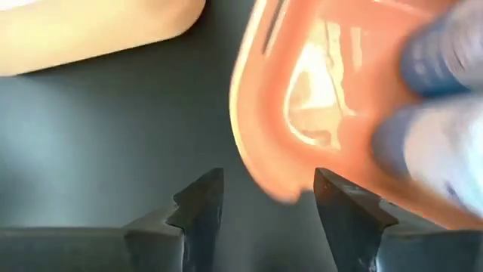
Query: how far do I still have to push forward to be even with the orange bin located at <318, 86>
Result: Approx. 110 millimetres.
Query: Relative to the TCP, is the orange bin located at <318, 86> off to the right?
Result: Yes.
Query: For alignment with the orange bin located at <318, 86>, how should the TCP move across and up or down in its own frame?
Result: Right: 50 millimetres, up: 24 millimetres.
